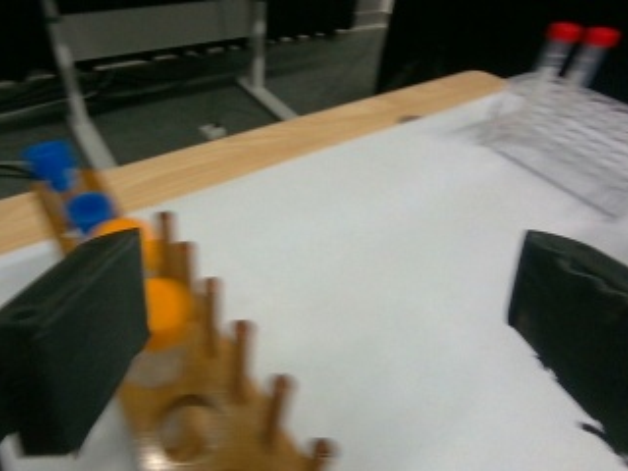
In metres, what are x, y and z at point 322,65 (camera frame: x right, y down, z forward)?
(0.043, -0.881, 2.217)

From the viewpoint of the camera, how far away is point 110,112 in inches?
65.28

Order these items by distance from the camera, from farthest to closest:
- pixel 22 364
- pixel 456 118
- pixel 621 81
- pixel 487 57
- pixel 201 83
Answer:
1. pixel 201 83
2. pixel 487 57
3. pixel 621 81
4. pixel 456 118
5. pixel 22 364

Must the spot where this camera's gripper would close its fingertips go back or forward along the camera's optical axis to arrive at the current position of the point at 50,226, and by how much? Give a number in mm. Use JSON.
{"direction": "forward", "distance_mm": 92}

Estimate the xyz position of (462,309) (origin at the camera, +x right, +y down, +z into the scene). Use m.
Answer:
(0.104, 0.052, 0.308)

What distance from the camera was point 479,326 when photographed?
299mm

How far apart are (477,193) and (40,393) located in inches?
16.22

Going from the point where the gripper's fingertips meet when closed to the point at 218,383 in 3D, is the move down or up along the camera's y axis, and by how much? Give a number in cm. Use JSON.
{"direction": "down", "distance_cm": 6.8}

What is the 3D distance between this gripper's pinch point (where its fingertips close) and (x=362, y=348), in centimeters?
17.5

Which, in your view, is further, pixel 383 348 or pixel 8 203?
pixel 8 203

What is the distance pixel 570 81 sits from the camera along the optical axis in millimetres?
440

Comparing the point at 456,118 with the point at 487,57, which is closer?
the point at 456,118

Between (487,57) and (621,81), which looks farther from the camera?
(487,57)

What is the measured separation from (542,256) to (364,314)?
22.0cm

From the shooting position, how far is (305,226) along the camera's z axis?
1.160ft

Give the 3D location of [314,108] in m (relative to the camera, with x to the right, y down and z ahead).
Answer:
(0.001, -0.549, 1.854)

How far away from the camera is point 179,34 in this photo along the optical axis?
1.584m

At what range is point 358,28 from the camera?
270.4cm

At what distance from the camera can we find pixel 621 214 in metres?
0.415

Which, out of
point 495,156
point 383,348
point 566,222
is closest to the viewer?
point 383,348

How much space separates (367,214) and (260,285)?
12.4 cm

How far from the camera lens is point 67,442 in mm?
63

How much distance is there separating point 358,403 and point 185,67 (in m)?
2.107

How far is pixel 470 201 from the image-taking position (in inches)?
15.98

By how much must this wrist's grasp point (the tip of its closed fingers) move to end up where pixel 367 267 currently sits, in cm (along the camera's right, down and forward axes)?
(3.8, 1.7, 21.3)

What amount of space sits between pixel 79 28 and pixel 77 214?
5.124ft

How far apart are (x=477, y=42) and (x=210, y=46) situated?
4.300 ft
